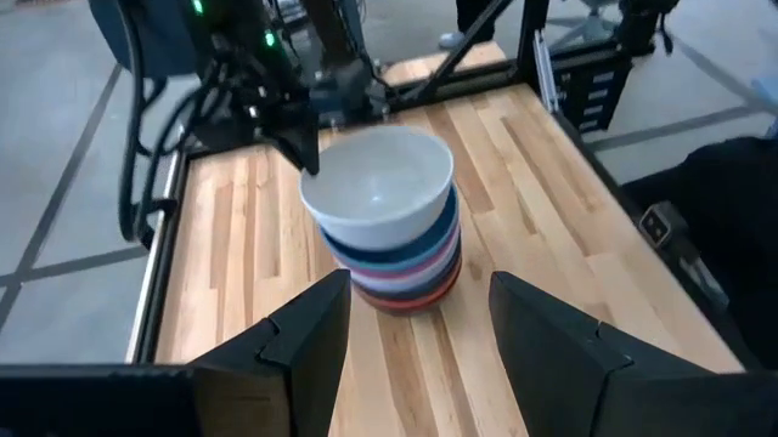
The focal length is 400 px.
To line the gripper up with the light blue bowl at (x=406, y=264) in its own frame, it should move 0.004 meters to the right and 0.116 meters down.
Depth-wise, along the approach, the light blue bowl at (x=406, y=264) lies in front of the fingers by 0.254 meters.
